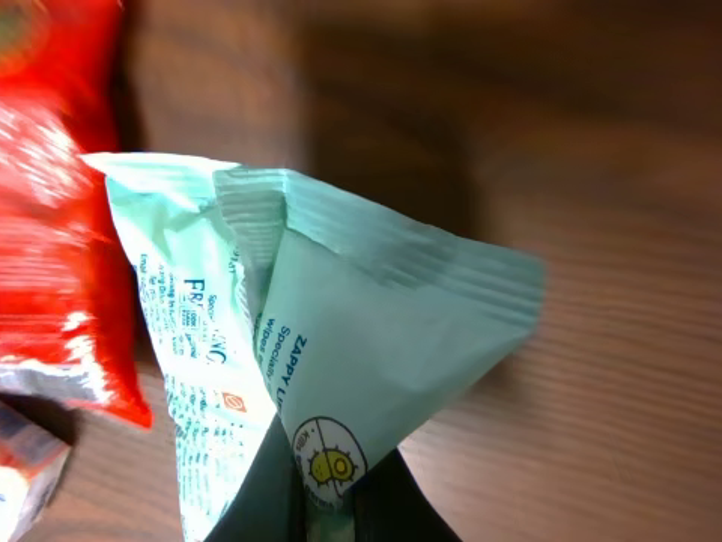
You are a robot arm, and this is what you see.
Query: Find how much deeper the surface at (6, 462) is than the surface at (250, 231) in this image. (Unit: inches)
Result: about 3.5 in
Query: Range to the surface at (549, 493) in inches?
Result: about 6.7 in
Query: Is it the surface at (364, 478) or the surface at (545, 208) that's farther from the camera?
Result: the surface at (545, 208)
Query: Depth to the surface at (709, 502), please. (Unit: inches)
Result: about 6.4 in
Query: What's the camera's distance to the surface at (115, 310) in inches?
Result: about 6.0 in
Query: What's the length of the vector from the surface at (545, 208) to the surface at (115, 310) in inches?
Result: about 5.3 in
